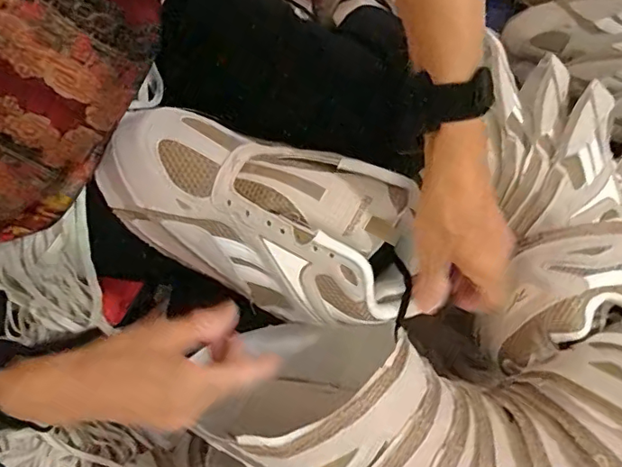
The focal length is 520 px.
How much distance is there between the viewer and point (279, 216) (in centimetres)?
36.2

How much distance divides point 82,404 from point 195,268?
0.133m

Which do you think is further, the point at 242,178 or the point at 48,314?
the point at 48,314

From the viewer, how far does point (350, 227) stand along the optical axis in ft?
1.197

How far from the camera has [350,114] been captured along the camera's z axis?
0.473m

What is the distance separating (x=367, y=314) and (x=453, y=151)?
13.6 centimetres

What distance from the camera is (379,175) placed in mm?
376

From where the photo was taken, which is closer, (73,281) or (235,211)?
(235,211)

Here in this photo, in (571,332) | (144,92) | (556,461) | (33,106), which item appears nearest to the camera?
(33,106)

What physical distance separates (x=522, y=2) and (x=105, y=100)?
64.4cm

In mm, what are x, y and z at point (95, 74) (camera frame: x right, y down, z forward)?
(-117, -86, 283)

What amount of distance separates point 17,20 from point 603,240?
1.362ft

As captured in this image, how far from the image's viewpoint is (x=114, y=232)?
0.480m

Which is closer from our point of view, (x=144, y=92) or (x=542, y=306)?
(x=542, y=306)

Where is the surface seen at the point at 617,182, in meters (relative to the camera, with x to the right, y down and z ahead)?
(0.289, -0.048, 0.492)

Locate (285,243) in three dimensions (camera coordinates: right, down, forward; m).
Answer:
(-0.018, 0.007, 0.364)

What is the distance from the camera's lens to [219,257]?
15.48 inches

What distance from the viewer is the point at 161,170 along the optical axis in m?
0.370

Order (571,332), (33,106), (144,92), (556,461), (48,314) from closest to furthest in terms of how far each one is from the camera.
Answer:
(33,106) → (556,461) → (571,332) → (144,92) → (48,314)

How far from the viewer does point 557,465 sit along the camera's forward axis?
13.04 inches

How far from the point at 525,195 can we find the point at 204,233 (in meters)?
0.277

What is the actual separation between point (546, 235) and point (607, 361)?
12.5 centimetres

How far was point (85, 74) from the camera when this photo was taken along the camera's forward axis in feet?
0.922
